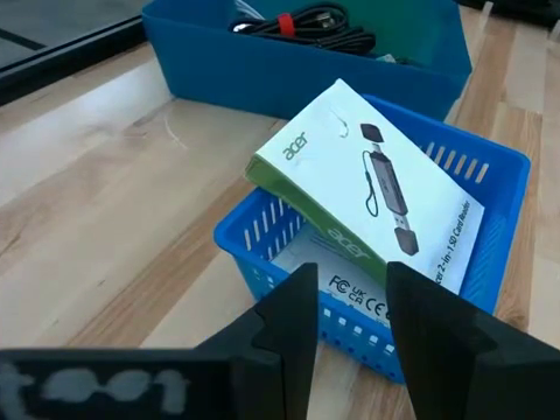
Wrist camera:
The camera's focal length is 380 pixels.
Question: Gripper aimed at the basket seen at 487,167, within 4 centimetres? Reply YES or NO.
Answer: NO.

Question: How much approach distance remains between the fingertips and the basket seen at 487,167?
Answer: 13.0 centimetres.

